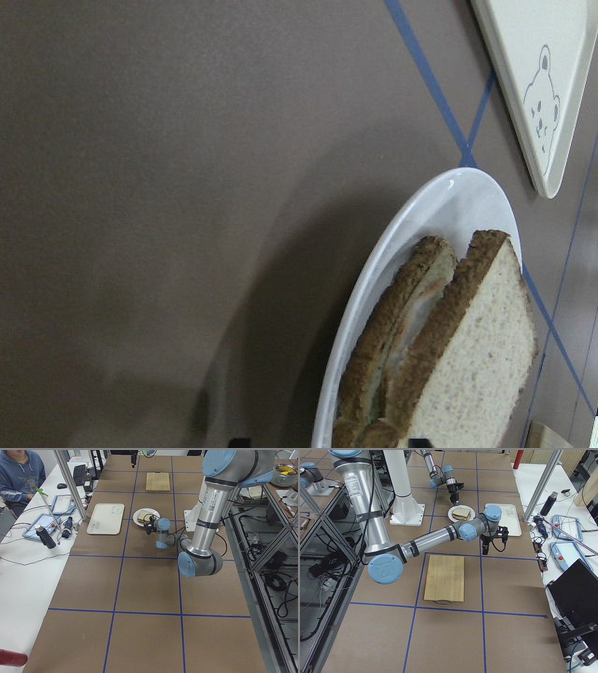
The bread at (476, 354) has a depth from the camera of 0.21 m.
Between the point at (124, 150) and the point at (412, 303), the greater distance from the camera belongs to the point at (412, 303).
Straight-line distance, the bread at (476, 354) to the point at (153, 284): 0.16 m.
Taking depth into account, the point at (247, 64) and the point at (497, 401) are 0.21 m apart.
In this photo, of the point at (290, 347) and the point at (497, 401), the one closer to the camera is the point at (290, 347).
The distance between the lens and the point at (153, 284) is 0.13 m.
The point at (294, 424) appears at a camera distance of 0.19 m.
The depth of the point at (247, 64) is 0.15 m.
